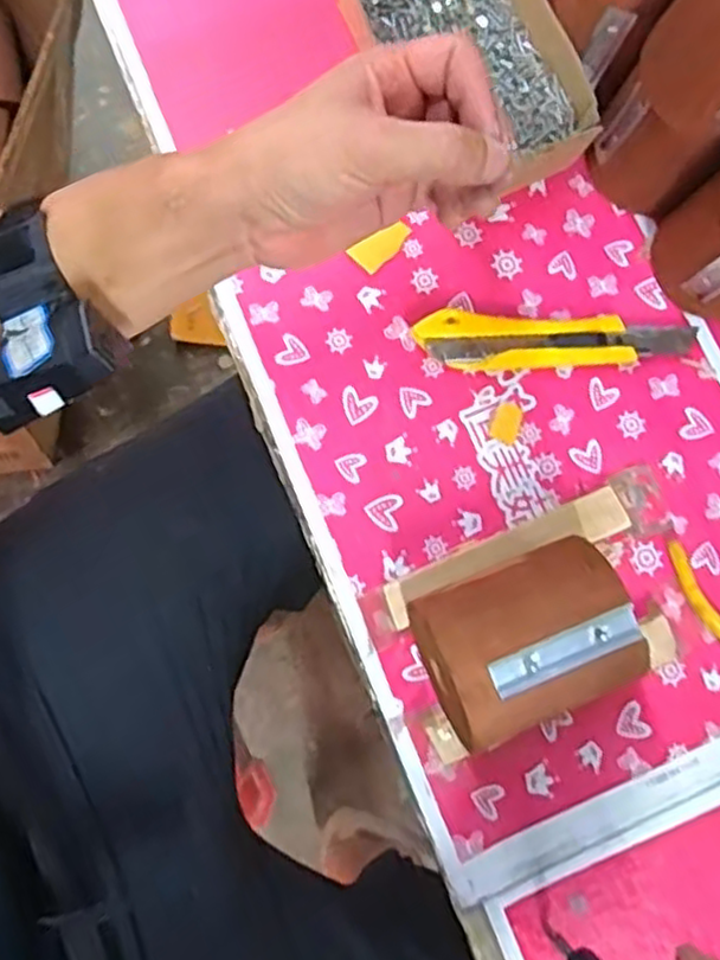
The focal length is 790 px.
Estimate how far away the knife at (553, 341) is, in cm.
49.1
